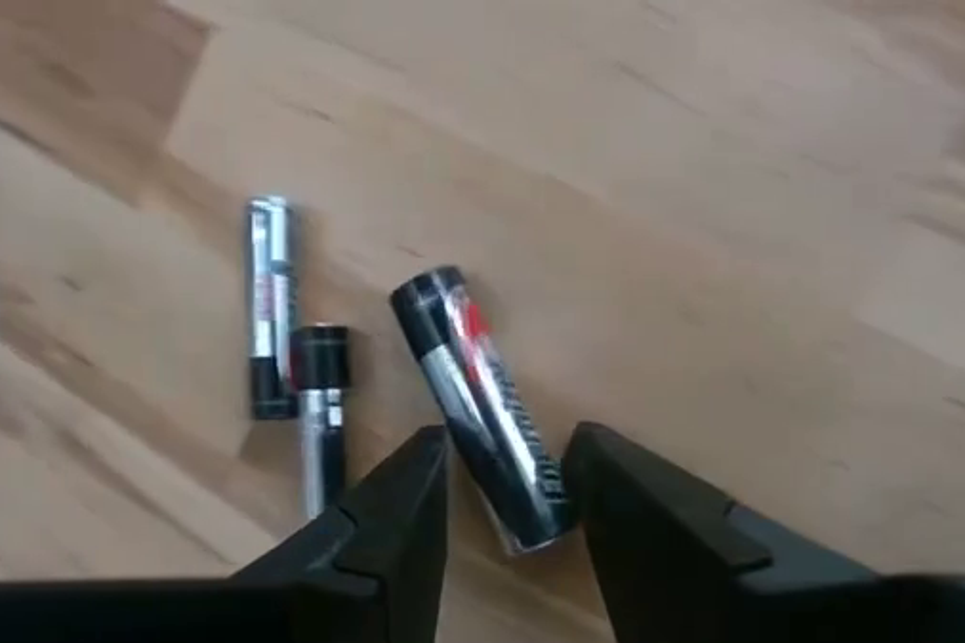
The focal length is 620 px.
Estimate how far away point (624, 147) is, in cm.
10.8
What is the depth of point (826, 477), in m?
0.100
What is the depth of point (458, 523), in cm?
11.5
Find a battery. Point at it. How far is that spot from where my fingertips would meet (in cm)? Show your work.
Where the fingertips would meet: at (525, 450), depth: about 10.9 cm
Battery: at (483, 409), depth: about 10.6 cm
Forward = object depth - fingertip depth = 10.6 - 10.9 = -0.3 cm
Right of the fingertips: about -0.8 cm
Down from the fingertips: about -0.8 cm
Total distance = sqrt(forward^2 + right^2 + down^2) = sqrt((-0.3)^2 + (-0.8)^2 + (-0.8)^2) = 1.2 cm
